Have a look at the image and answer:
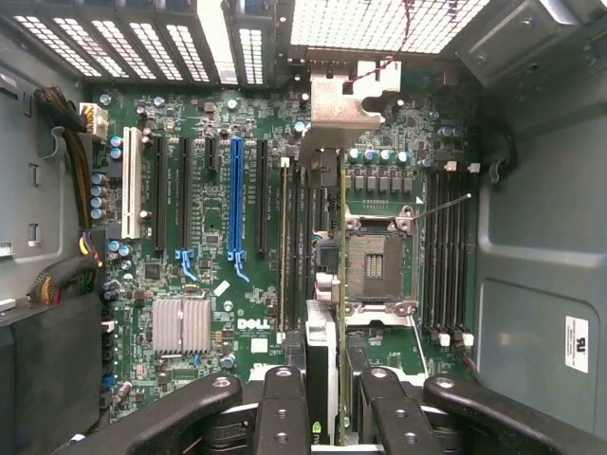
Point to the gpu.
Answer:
(323, 365)

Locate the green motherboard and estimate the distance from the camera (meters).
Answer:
[218, 285], 0.305 meters

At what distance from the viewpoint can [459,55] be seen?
10.55 inches

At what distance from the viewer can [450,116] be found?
0.320 metres

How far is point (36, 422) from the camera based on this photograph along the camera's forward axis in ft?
0.668

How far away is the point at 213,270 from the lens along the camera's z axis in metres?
0.305

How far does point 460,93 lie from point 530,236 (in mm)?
138

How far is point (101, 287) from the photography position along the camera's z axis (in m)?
0.287

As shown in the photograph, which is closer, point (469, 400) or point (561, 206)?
point (469, 400)

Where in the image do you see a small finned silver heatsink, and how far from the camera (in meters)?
[180,326], 0.296 meters

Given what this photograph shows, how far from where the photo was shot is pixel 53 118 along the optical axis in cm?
23.5

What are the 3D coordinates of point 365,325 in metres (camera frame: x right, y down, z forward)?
(0.053, 0.078, 0.311)

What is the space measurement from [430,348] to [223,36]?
0.287m

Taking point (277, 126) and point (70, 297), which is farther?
point (277, 126)

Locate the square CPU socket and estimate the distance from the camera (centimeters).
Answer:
(377,265), 31.5 centimeters

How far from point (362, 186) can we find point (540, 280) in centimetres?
14.4

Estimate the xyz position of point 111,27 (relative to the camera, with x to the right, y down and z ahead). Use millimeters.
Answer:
(-109, -117, 211)

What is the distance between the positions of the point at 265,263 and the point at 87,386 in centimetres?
15.3

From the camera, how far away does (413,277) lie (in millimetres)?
318

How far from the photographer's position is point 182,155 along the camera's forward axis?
297 millimetres

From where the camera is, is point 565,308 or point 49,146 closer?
point 565,308
